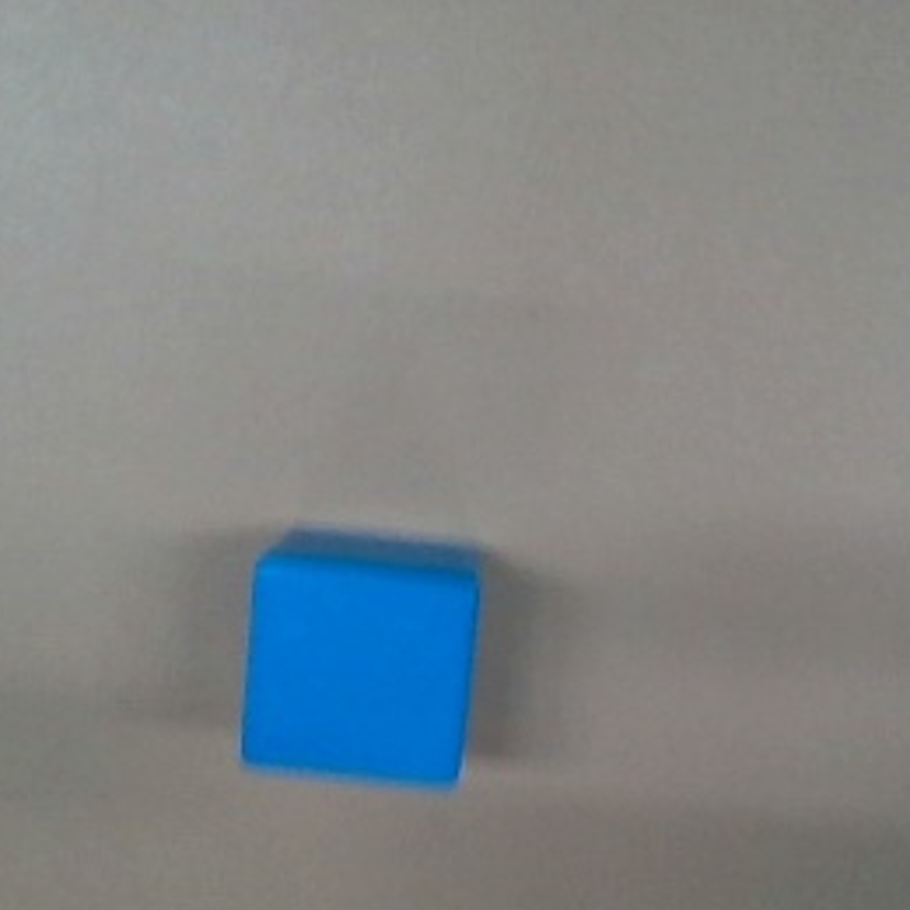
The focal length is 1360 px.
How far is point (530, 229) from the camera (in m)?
0.334
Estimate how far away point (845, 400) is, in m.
0.341
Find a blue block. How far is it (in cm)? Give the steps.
Pixel: (362, 659)
Edges: (346, 777), (376, 534)
Size in pixels = sqrt((376 - 346)^2 + (777 - 534)^2) = 245 px
True size ≈ 5.9 cm
Distance from the camera = focal length * true size / size in pixels = 1360 * 5.9 / 245 = 32.8 cm
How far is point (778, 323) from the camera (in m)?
0.338
